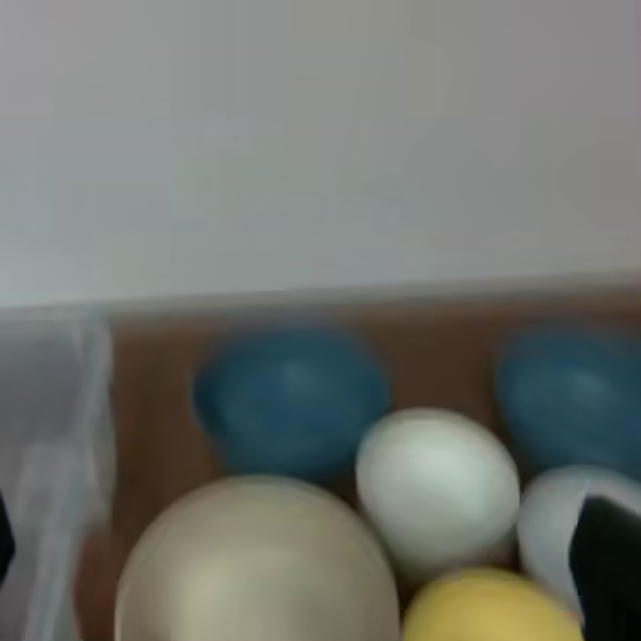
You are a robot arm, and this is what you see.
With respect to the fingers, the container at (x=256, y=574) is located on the left.
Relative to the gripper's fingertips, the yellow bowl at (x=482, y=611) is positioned 12.5 cm to the right, 24.7 cm down and 19.0 cm forward.
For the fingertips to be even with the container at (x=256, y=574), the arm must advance 23.4 cm.
